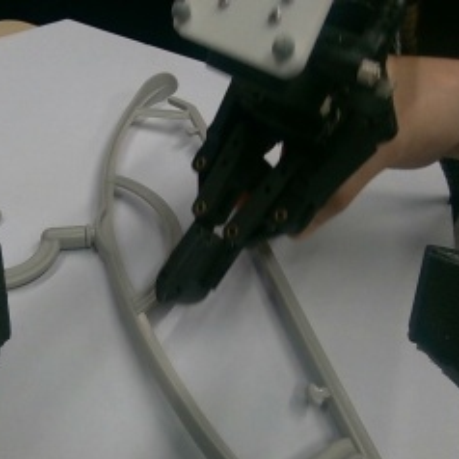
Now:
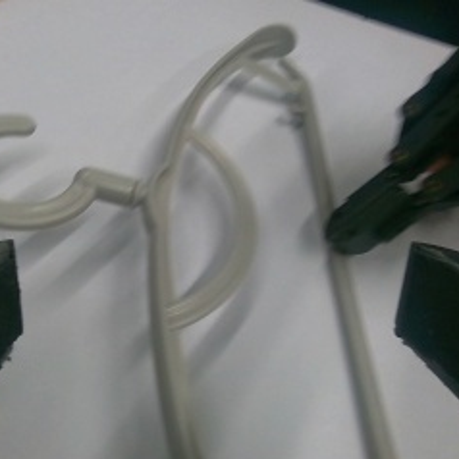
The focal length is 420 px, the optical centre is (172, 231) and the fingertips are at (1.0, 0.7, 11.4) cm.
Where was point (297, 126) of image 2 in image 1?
[192, 145]
